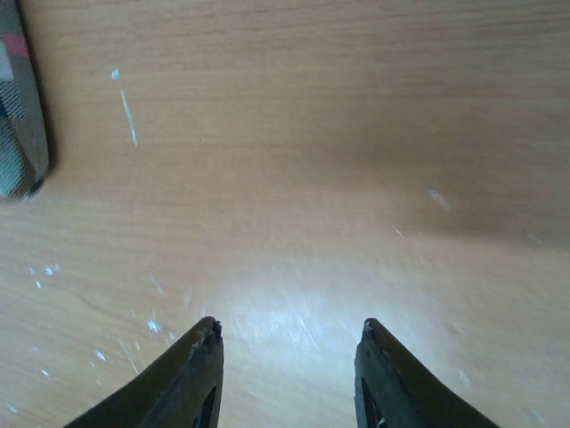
Query: depth check: the spot at pixel <555, 190> vs the spot at pixel <61, 261>, which is farther
(A) the spot at pixel <555, 190>
(B) the spot at pixel <61, 261>
Result: (B) the spot at pixel <61, 261>
Query: Check: the spot at pixel <268, 44> nearer than 20cm to camera?
(A) No
(B) Yes
Result: (B) Yes
Query: How far back from the spot at pixel <417, 384> is the spot at pixel <317, 371> along the optical axis?
(A) 9cm
(B) 17cm
Result: (A) 9cm
Query: Compare the spot at pixel <547, 271> with the spot at pixel <19, 346>: which one is closer to the camera?
(A) the spot at pixel <547, 271>
(B) the spot at pixel <19, 346>
Result: (A) the spot at pixel <547, 271>
